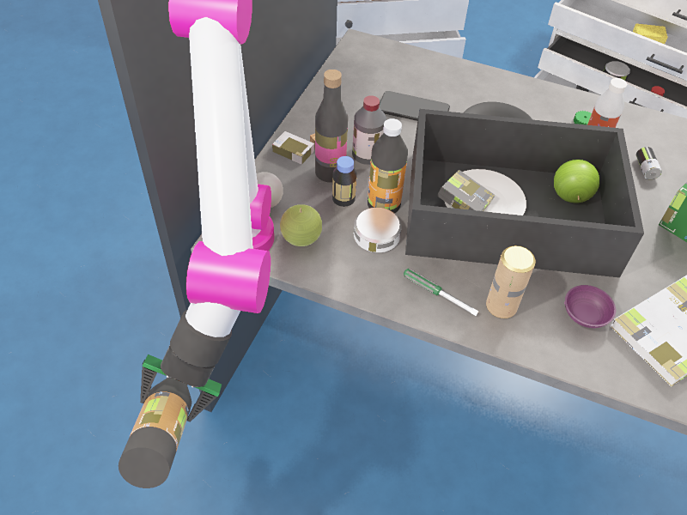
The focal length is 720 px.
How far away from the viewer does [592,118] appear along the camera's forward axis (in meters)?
1.418

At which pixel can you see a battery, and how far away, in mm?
[648,163], 1407 mm

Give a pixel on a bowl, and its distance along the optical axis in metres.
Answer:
(590, 306), 1.217 metres

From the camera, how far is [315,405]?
1.805m

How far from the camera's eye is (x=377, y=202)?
4.315ft

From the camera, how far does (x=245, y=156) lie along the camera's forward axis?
2.888 feet

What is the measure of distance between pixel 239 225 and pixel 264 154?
0.602 metres

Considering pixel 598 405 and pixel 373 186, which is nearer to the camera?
pixel 373 186

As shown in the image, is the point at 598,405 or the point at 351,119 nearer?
the point at 351,119

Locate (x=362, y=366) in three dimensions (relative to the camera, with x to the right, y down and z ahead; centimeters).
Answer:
(5.1, 28.5, 188.0)

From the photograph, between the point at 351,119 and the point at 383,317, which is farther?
the point at 351,119

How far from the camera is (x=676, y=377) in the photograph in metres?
1.116

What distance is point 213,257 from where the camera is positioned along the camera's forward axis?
2.768ft

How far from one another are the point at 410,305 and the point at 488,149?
15.02 inches

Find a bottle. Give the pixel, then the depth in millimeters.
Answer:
(344,182), 1299 millimeters

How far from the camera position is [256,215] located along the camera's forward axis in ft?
3.878

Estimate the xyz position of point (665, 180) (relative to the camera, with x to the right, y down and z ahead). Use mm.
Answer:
(640, -153, 1421)

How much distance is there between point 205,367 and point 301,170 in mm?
600

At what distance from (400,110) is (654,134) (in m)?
0.537

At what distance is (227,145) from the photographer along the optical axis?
0.857 metres
